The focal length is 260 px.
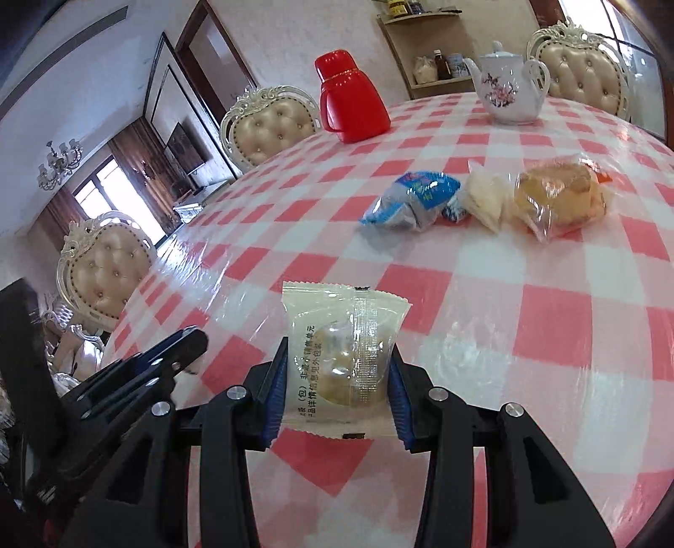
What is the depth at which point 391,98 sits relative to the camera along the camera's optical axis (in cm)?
102.6

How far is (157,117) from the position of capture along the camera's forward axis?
2829 mm

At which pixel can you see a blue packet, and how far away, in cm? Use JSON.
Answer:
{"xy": [415, 198], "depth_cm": 20.5}

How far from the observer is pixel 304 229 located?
321 millimetres

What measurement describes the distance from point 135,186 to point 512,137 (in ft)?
17.334

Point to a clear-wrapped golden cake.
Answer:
(556, 196)

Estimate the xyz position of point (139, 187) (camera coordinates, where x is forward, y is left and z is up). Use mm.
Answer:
(3502, 3659, 1700)

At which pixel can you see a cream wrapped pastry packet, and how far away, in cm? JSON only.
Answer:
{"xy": [341, 354], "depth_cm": 10.2}

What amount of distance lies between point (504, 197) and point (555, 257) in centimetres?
6.7

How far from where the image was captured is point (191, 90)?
1.822 meters

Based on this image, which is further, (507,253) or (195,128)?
(195,128)

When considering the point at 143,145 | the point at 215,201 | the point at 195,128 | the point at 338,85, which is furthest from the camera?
the point at 143,145

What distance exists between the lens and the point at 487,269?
0.558ft

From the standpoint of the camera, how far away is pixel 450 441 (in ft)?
0.174

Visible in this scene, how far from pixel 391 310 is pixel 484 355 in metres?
0.071

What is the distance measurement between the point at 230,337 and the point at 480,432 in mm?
226

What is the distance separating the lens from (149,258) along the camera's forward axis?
100.4 centimetres

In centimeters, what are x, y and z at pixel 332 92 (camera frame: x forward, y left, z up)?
(47.0, 1.3, 41.9)

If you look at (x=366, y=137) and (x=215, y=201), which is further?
(x=215, y=201)

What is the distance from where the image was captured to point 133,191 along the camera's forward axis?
3411 millimetres
